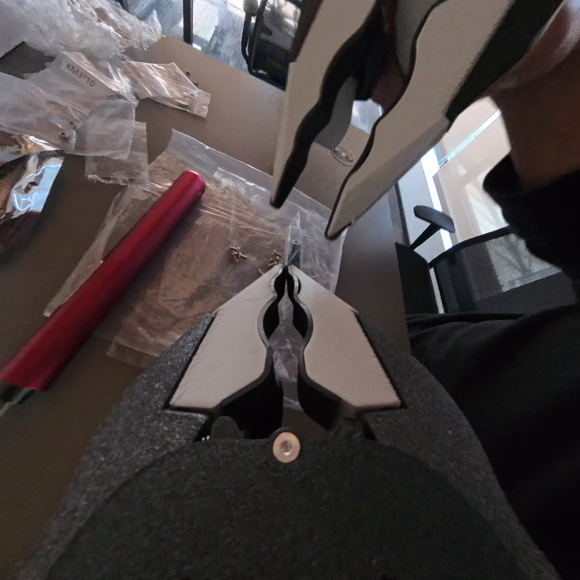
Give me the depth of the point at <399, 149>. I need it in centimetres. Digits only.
9.9
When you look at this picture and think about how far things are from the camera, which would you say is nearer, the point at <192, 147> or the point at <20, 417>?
point at <20, 417>
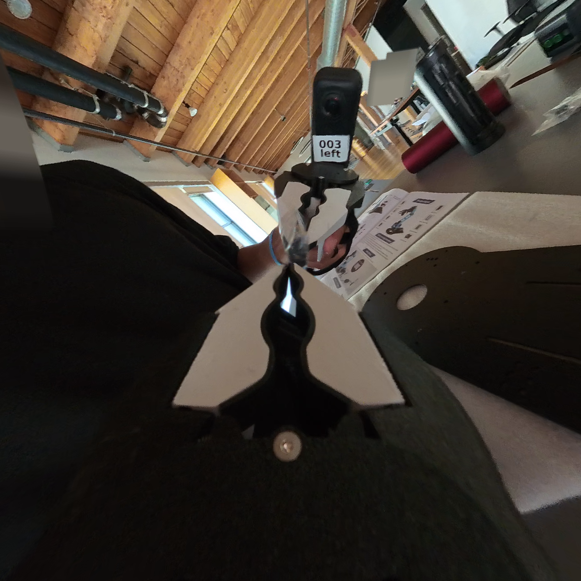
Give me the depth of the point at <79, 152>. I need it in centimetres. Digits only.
253.2
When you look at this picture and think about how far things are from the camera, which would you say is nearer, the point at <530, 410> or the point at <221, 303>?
point at <530, 410>
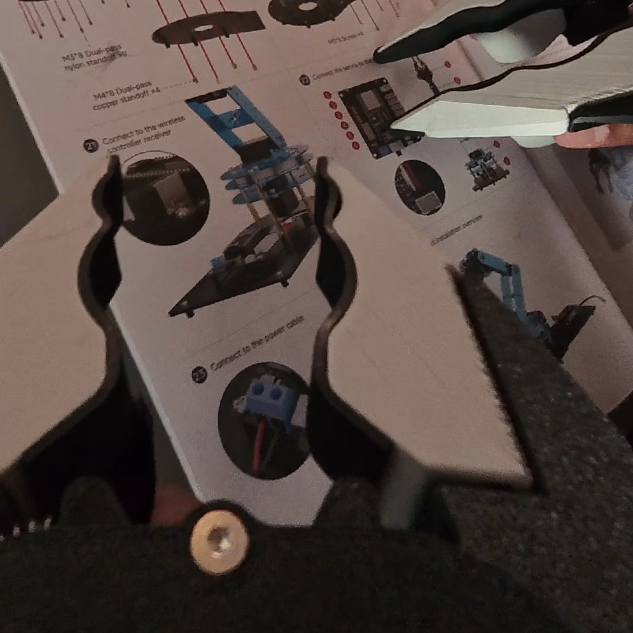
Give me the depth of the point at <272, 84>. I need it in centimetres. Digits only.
19.6
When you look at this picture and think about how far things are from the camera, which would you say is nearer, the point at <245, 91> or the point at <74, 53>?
point at <74, 53>
